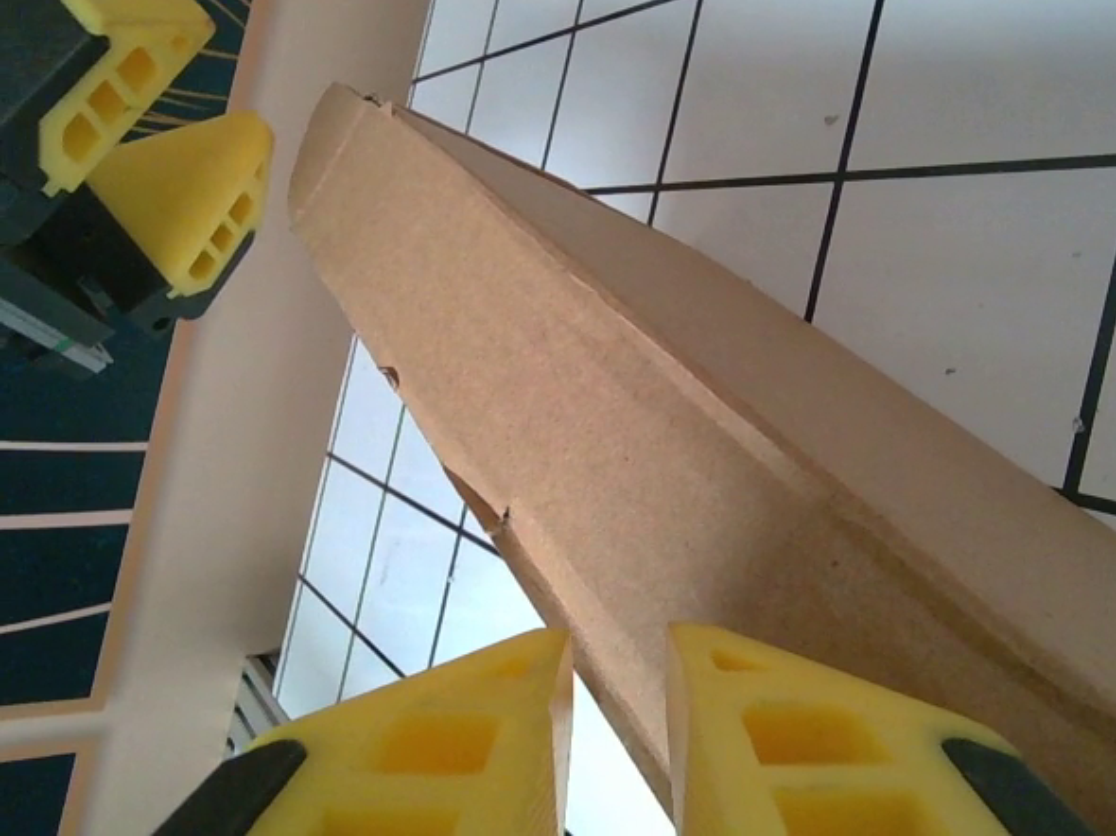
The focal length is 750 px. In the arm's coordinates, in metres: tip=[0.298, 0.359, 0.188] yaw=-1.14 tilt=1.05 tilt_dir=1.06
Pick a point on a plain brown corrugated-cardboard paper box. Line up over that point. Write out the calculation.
Plain brown corrugated-cardboard paper box: pixel (683, 456)
Spot straight below the gripper: (1072, 636)
Gap right in the picture ≈ 0.002 m
Gap up in the picture ≈ 0.028 m
Picture right, in the arm's axes = (cos(yaw), sin(yaw)) = (cos(-1.14), sin(-1.14)) = (0.418, -0.909)
Picture up, in the arm's axes = (-sin(yaw), cos(yaw)) = (0.909, 0.418)
Move = gap right * picture right + gap up * picture up = 0.002 * (0.418, -0.909) + 0.028 * (0.909, 0.418) = (0.026, 0.010) m
New position = tip + move = (0.298, 0.359) + (0.026, 0.010) = (0.324, 0.369) m
Distance to move = sqrt(0.026^2 + 0.010^2) = 0.028 m
Lined up before the move (within 0.02 m)? 0.028 >= 0.02, so no
